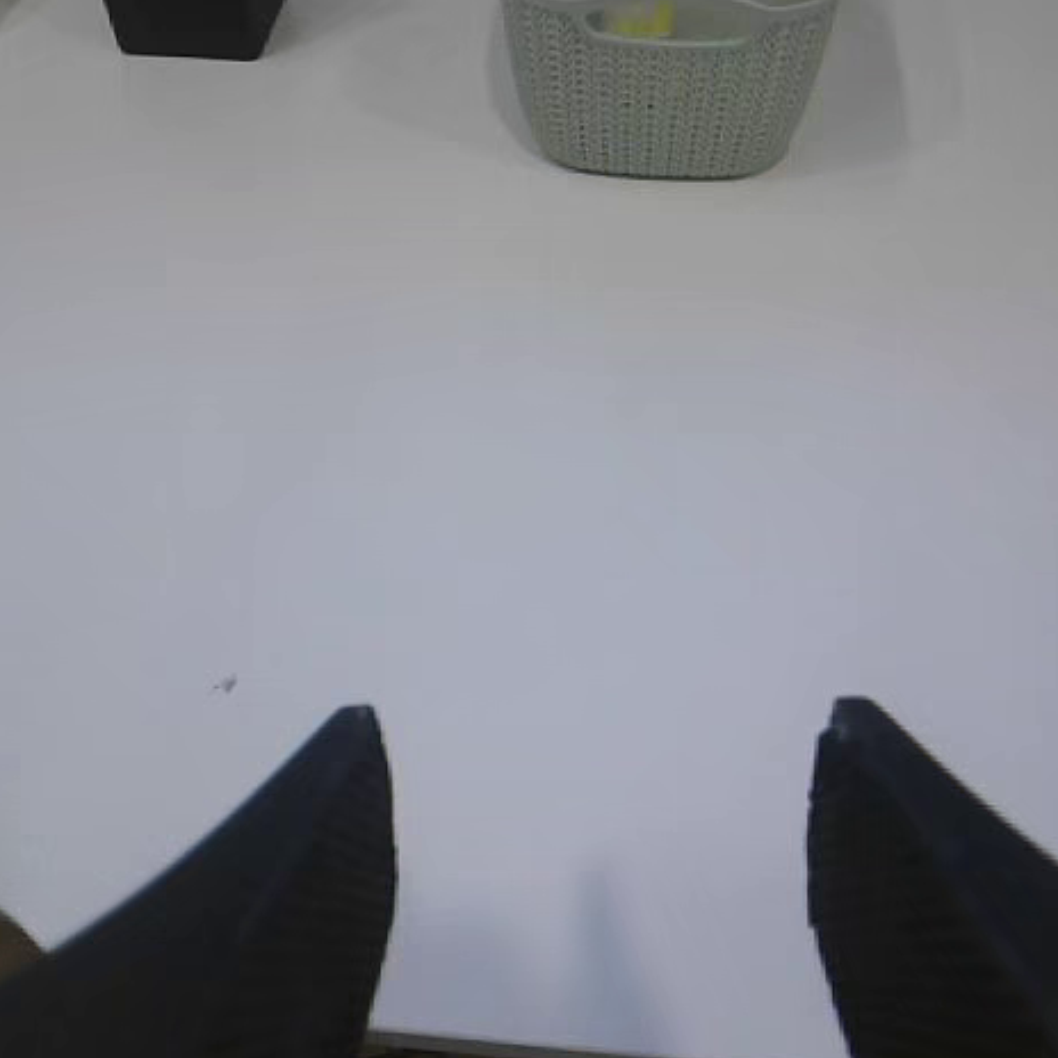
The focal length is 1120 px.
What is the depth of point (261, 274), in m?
0.49
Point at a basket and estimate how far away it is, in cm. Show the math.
Location: (637, 108)
Edge pixels: (518, 86), (810, 86)
Size in pixels = 810 - 518 = 292 px
Physical size ≈ 13.2 cm
Depth = focal length * physical size / size in pixels = 1120 * 13.2 / 292 = 50.6 cm
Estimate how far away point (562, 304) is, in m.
0.48
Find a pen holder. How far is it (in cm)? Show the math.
Location: (235, 39)
Edge pixels: (115, 28), (270, 28)
Size in pixels = 270 - 115 = 155 px
Physical size ≈ 7.7 cm
Depth = focal length * physical size / size in pixels = 1120 * 7.7 / 155 = 55.6 cm
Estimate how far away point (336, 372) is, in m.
0.45
